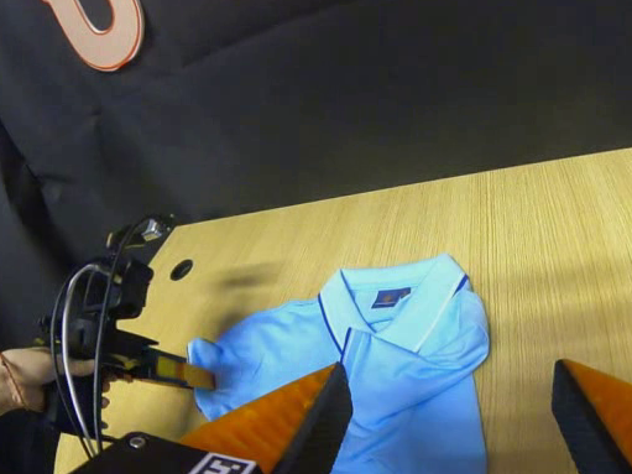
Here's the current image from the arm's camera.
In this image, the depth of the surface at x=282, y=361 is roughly 41 cm.
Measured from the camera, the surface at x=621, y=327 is 25 cm away.
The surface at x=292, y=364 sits 40 cm from the camera.
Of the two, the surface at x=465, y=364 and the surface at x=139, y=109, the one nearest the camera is the surface at x=465, y=364.
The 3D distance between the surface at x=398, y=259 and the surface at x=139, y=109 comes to 47 cm.
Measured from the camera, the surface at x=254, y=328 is 46 cm away.
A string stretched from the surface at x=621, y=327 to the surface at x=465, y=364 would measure 14 cm.
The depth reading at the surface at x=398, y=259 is 46 cm.
